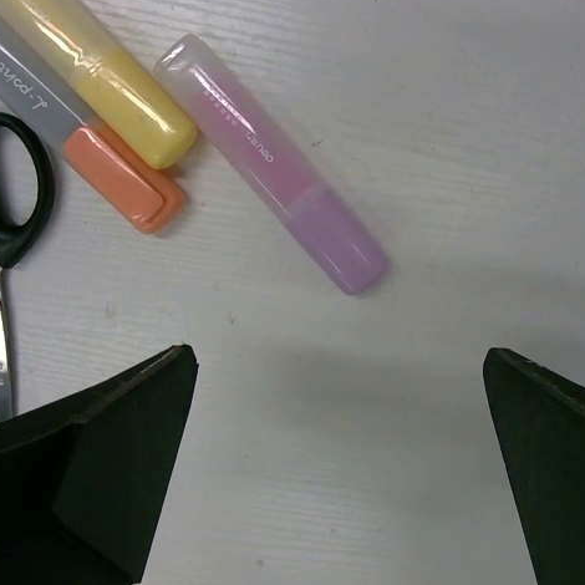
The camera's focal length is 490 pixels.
**Splitting the image with a vertical line between the pink highlighter at (193, 74) and the yellow highlighter at (55, 23), is the yellow highlighter at (55, 23) in the right or left part?**
left

**Gripper yanks the yellow highlighter at (55, 23) sideways, camera view: which way does it go, left or right?**
right

**If every pixel's y were replaced by height minus y, which side would the pink highlighter at (193, 74) land on, left or right?**
left

